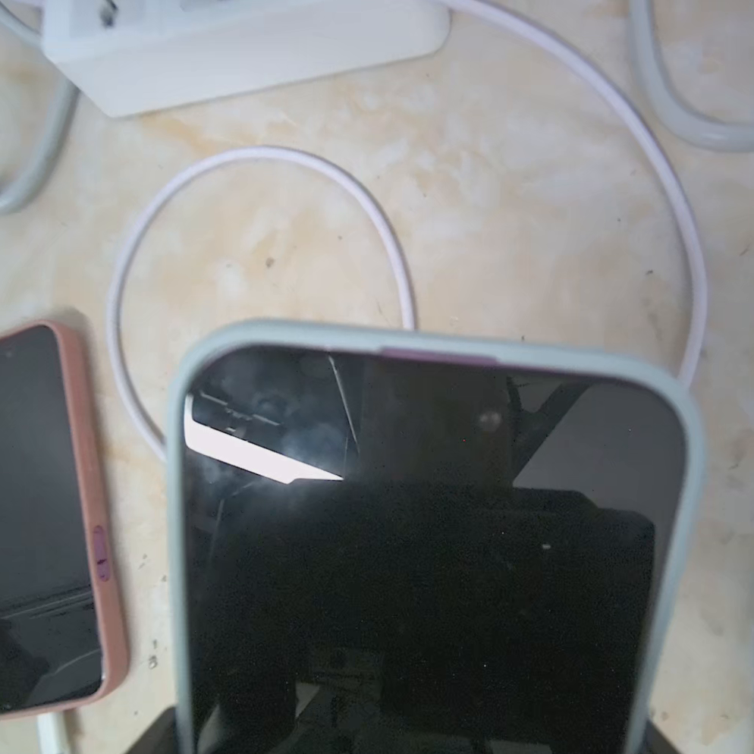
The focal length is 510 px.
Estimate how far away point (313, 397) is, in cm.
6.4
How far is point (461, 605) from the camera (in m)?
0.069
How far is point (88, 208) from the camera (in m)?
0.230
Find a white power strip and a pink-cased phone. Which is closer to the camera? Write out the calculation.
White power strip: pixel (164, 29), depth ≈ 19.3 cm
Pink-cased phone: pixel (68, 342), depth ≈ 21.8 cm
Compare the depths: 19.3 < 21.8
Answer: white power strip
